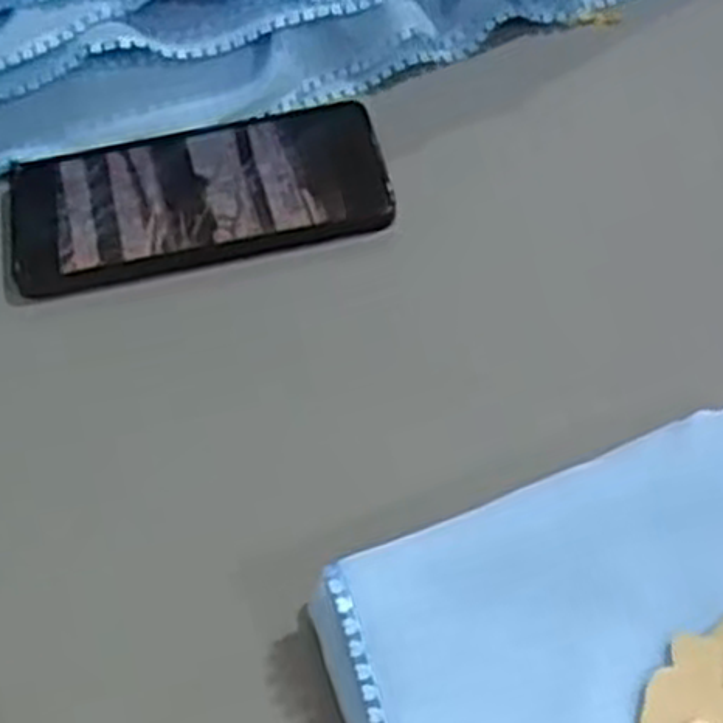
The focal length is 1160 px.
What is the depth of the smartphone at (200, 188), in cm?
51.5
